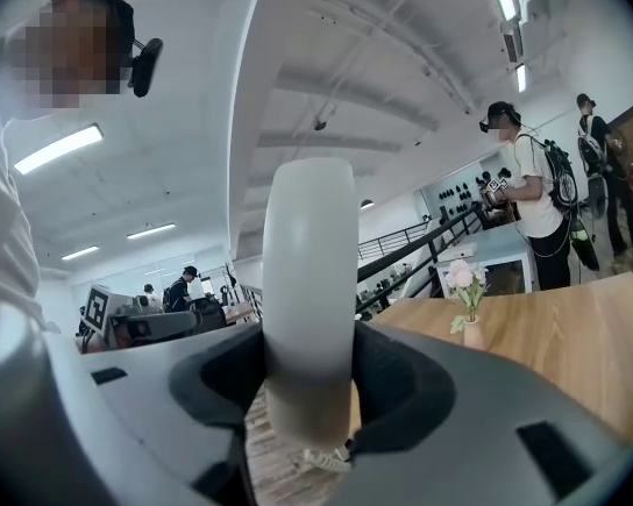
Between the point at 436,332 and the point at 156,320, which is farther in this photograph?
the point at 436,332

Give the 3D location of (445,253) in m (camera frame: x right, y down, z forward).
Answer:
(1.210, 0.020, 1.453)

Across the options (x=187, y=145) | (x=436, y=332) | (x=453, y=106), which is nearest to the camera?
(x=436, y=332)

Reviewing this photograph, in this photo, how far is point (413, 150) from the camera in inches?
204.42

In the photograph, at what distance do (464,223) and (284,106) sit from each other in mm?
3579

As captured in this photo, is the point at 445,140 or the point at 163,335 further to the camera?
the point at 445,140

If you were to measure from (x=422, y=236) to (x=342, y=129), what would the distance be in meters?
3.486

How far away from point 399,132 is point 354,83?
9.378ft

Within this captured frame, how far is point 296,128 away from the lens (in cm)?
308.1

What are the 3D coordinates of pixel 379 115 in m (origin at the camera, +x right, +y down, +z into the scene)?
(1.554, -3.237, 3.336)

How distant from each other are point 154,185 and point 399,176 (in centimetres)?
760.5

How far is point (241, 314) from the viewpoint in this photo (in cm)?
218.2

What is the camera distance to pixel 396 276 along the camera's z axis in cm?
833.0

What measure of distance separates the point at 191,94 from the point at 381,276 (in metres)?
9.294

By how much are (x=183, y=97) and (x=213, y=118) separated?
61.2 centimetres

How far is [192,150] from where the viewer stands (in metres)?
2.510

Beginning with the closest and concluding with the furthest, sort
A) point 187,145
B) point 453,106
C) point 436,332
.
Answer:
point 436,332
point 187,145
point 453,106

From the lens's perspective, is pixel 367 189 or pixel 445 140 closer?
pixel 445 140

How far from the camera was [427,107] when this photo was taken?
3.120m

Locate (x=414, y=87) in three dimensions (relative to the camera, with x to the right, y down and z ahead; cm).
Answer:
(206.6, -330.9, 241.2)

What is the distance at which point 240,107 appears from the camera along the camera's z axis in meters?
0.784

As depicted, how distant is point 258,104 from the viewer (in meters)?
0.810

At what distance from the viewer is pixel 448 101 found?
283.5 cm
